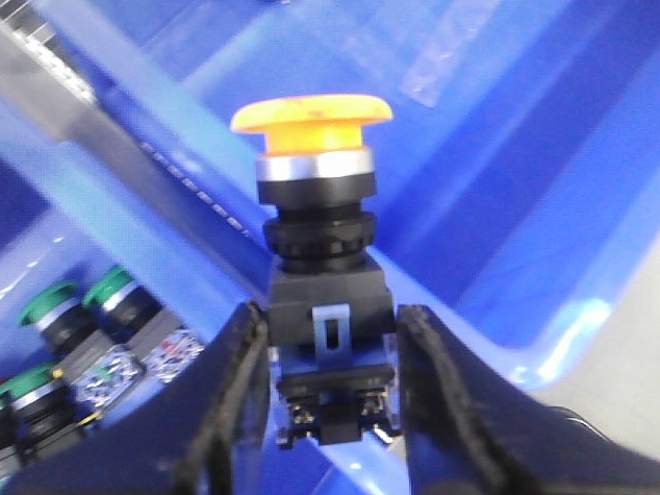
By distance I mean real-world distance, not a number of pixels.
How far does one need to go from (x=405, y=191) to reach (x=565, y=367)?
0.663 feet

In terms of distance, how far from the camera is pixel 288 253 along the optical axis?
12.3cm

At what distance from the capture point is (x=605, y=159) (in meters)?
0.304

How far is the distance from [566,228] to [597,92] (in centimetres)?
18.9

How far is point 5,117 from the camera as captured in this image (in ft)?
0.640

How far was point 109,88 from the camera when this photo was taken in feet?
0.727

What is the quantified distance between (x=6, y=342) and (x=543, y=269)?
1.057 ft

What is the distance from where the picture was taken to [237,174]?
0.653 feet

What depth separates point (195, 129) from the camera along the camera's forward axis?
0.201m

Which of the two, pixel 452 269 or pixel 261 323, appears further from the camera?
pixel 452 269

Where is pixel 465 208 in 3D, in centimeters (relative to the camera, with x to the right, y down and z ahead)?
(10.0, -2.8, 37.4)

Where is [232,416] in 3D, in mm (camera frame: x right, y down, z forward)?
(-16, 27, 84)

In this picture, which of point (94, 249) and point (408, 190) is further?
point (408, 190)

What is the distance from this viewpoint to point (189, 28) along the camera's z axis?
38.1 cm

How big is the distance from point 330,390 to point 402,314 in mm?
24

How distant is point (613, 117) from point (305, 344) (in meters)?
0.346

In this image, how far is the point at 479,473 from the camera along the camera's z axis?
0.229ft

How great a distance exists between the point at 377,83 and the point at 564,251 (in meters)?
0.207

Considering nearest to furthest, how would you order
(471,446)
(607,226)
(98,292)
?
1. (471,446)
2. (607,226)
3. (98,292)

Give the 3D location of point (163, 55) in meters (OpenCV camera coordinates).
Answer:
(-0.123, -0.142, 0.375)

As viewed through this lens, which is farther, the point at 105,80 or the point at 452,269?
the point at 452,269

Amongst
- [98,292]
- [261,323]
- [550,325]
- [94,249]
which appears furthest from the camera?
[94,249]

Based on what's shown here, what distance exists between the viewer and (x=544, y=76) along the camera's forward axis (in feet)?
1.311
